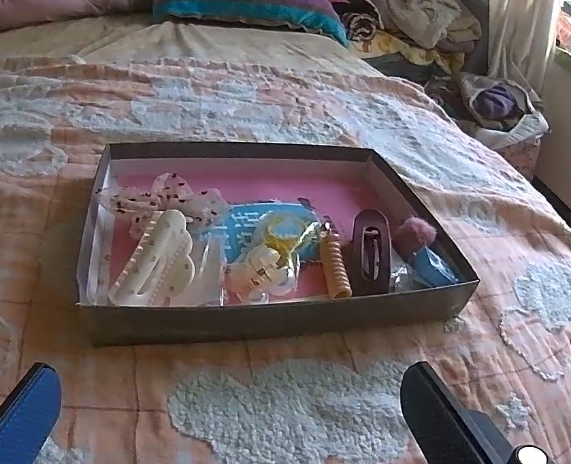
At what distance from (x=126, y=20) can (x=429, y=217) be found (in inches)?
44.70

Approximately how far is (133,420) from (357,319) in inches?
6.60

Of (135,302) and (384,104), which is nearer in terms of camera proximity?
(135,302)

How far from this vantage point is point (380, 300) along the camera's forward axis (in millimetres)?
283

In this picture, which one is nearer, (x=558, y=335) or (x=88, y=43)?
(x=558, y=335)

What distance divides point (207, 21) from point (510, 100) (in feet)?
3.92

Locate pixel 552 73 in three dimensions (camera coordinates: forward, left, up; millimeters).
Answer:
(1528, -1236, 720)

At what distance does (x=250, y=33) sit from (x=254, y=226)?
3.019 ft

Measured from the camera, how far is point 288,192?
43.7 cm

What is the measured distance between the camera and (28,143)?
43.3 centimetres

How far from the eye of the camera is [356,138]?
23.41 inches

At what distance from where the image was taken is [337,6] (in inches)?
60.88

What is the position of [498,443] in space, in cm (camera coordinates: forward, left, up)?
(7.3, -4.8, -4.4)

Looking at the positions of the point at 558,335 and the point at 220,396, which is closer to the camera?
the point at 220,396

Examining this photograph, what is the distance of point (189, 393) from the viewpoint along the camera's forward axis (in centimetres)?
23.9

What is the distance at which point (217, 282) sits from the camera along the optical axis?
286mm

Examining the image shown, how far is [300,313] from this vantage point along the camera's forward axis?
27.1 centimetres

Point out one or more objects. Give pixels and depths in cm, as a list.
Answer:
- brown hair clip (368, 252): 33.9 cm
- cloud-patterned quilt (289, 420): 24.3 cm
- shallow box (276, 320): 26.8 cm
